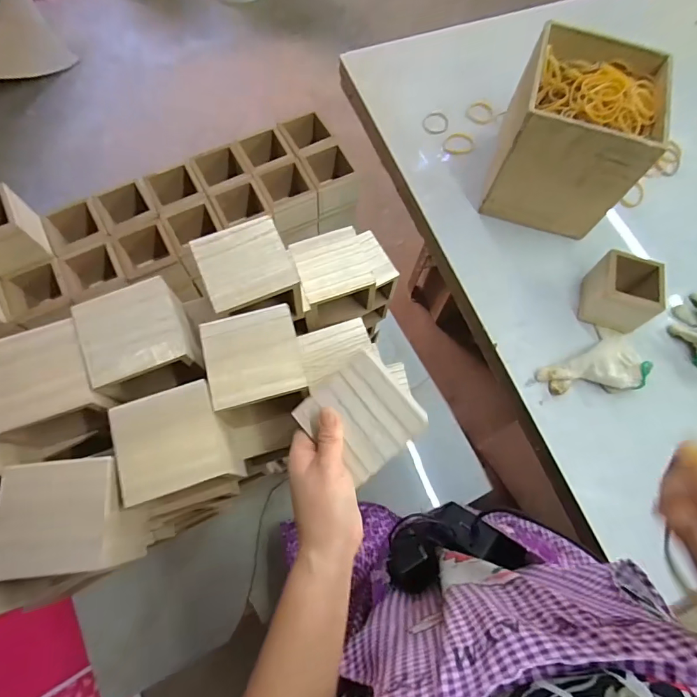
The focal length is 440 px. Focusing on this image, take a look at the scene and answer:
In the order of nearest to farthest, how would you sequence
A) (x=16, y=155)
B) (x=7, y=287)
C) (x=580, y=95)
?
(x=580, y=95) < (x=7, y=287) < (x=16, y=155)

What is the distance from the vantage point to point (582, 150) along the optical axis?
0.67 meters

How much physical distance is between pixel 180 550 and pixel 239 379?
1.985 ft

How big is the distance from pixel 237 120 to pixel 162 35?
24.75 inches

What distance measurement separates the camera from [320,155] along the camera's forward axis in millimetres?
862

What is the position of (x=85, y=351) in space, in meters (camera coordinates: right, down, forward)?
(-0.248, 0.003, 0.417)

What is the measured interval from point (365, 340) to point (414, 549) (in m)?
0.31

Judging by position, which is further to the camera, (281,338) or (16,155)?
(16,155)

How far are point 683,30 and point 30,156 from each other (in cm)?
231.3

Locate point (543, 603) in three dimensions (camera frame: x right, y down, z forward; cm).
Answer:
(15.1, 19.7, 34.3)

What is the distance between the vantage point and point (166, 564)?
33.23 inches

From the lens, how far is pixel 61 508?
1.212 ft

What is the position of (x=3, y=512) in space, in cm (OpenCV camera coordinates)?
(-28.7, 13.6, 36.7)

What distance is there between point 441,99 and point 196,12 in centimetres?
186.7

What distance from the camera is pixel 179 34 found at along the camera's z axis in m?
2.09

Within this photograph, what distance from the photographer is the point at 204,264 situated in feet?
1.49

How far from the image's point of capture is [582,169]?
0.71 meters

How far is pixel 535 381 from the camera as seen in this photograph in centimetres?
74.8

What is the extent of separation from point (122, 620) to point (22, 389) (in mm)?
630

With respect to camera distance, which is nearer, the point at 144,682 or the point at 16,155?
the point at 144,682

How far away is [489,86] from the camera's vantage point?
3.081 ft

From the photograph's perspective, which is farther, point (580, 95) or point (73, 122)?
point (73, 122)

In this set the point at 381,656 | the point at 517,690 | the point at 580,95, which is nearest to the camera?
the point at 517,690
